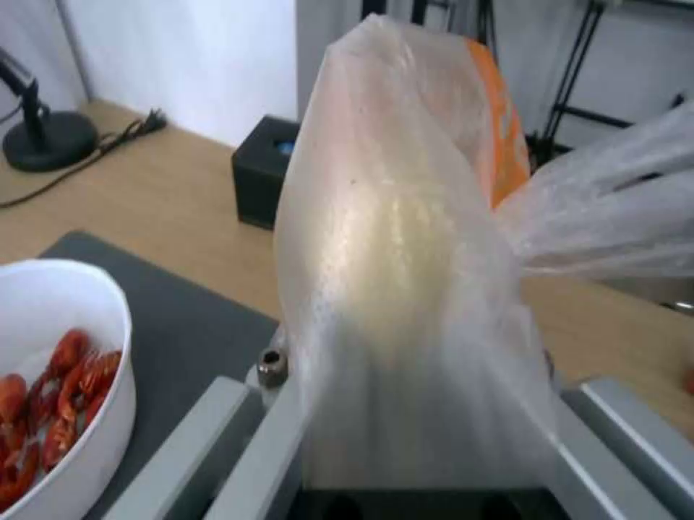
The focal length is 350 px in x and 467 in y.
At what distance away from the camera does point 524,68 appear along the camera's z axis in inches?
93.83

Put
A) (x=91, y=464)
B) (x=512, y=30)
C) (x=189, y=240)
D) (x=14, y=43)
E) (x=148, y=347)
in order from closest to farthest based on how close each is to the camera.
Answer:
(x=91, y=464) < (x=148, y=347) < (x=189, y=240) < (x=14, y=43) < (x=512, y=30)

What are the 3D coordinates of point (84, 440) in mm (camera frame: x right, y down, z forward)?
(-205, 102, 268)

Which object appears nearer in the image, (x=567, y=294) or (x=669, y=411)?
(x=669, y=411)

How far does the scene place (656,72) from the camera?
88.21 inches

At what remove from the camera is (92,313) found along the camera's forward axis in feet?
1.278

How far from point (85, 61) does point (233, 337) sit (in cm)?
63.1

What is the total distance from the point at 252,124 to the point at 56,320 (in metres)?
0.385

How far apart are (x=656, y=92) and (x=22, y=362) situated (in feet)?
10.315

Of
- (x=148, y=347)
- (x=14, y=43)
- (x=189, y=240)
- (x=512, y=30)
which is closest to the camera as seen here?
(x=148, y=347)

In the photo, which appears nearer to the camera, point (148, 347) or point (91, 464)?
point (91, 464)

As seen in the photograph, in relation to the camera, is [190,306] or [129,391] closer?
[129,391]

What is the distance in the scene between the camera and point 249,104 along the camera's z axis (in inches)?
24.92

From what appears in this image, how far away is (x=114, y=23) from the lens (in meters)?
0.664

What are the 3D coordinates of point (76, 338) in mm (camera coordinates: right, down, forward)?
(-308, 63, 391)

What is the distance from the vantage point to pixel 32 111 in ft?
2.034

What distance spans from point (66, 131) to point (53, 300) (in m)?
0.421

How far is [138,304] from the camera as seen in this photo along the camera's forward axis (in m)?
0.487

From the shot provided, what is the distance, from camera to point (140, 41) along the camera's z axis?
0.659 metres

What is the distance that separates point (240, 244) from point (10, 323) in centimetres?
28.1

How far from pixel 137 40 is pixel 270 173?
0.380m

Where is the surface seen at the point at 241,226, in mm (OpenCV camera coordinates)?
(-185, -47, 597)

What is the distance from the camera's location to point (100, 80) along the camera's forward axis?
2.462 feet
